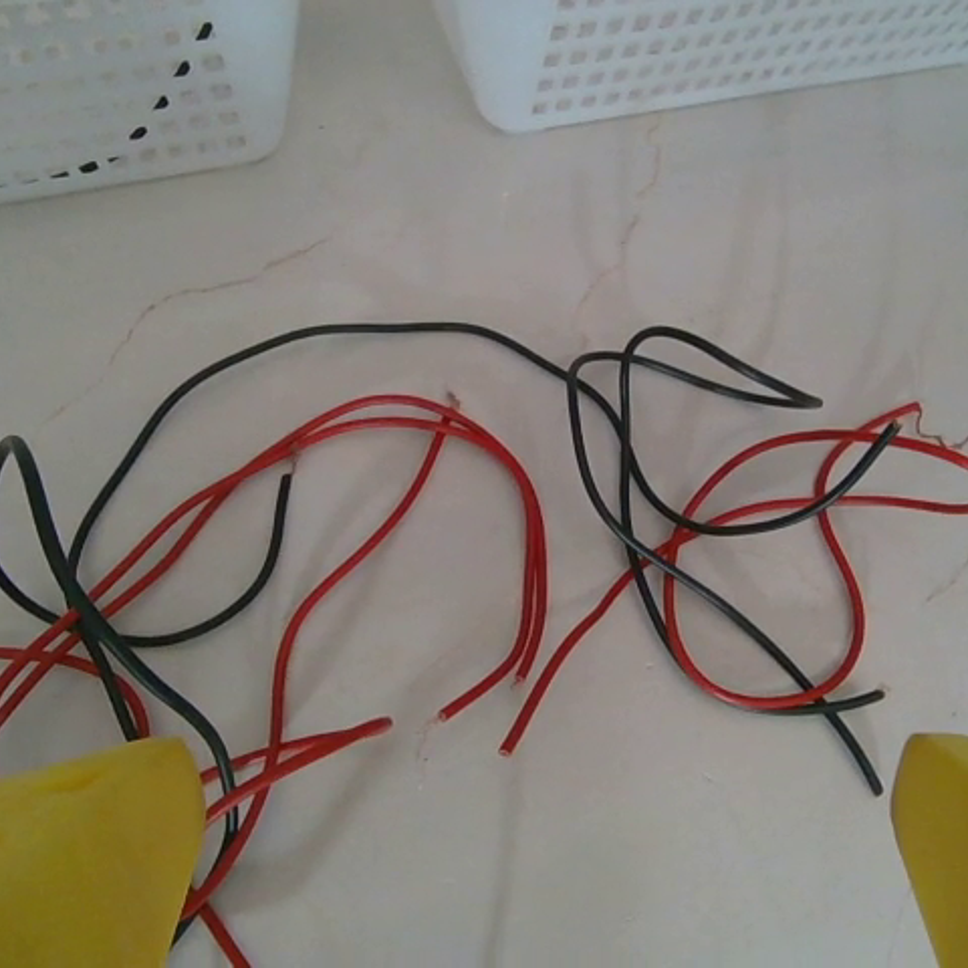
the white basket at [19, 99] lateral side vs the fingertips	left
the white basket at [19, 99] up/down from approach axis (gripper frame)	up: 7cm
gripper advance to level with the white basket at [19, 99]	20cm
